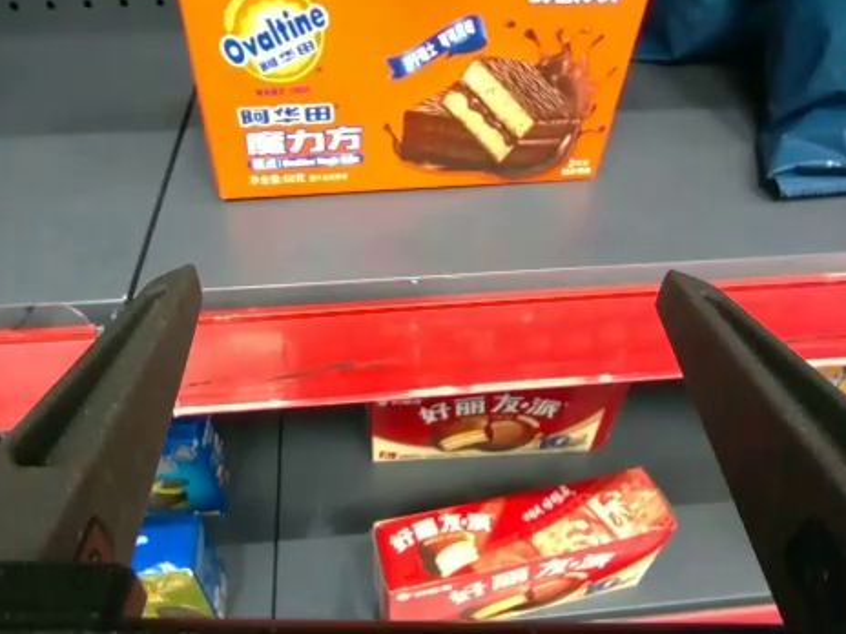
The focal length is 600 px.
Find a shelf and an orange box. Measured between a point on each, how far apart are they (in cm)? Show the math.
Shelf: pixel (28, 195), depth ~ 28.0 cm
Orange box: pixel (412, 79), depth ~ 24.7 cm
Gap in the image plane ~ 18.6 cm
Depth gap = 28.0 - 24.7 = 3.3 cm
Straight-line distance = sqrt(gap in the image plane**2 + depth gap**2) = sqrt(18.6**2 + 3.3**2) = 18.9 cm
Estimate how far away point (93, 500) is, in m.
0.076
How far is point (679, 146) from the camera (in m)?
0.325
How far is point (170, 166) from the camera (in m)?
0.301
